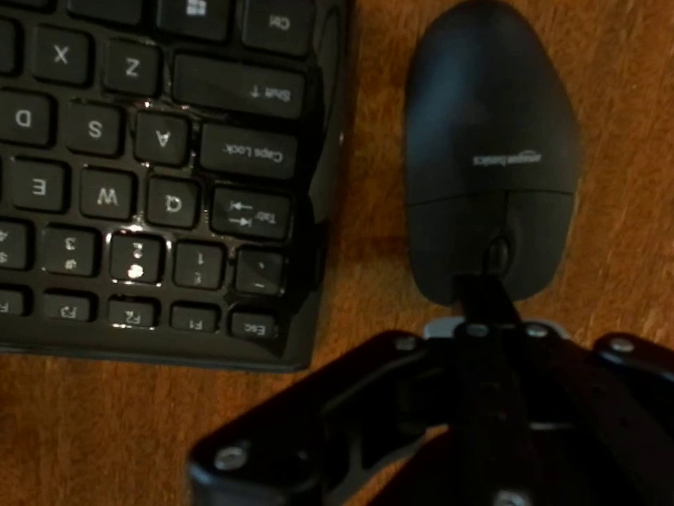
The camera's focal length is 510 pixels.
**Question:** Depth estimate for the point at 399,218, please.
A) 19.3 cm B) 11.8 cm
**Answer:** A

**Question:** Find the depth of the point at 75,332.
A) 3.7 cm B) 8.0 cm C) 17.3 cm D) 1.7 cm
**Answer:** C

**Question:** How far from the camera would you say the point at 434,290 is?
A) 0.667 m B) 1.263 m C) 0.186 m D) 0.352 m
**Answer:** C

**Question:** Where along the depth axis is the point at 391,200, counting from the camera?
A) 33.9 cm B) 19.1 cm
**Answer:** B

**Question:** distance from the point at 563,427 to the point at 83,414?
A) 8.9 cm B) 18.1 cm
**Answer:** B

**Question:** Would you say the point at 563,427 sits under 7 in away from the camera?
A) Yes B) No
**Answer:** A

